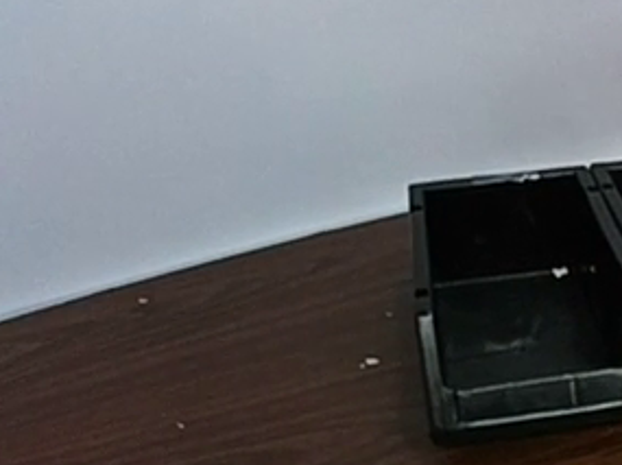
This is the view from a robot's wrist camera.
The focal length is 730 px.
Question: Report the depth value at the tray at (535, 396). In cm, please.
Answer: The camera is 34.6cm from the tray at (535, 396).

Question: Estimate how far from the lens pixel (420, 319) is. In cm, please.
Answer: Roughly 36.6cm from the viewpoint.

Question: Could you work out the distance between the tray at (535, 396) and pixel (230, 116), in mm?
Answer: The distance is about 349mm.

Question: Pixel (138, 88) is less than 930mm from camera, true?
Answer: yes

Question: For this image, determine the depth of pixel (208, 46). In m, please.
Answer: Close to 0.562m.

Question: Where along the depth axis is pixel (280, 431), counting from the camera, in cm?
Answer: The camera is 42.2cm from pixel (280, 431).

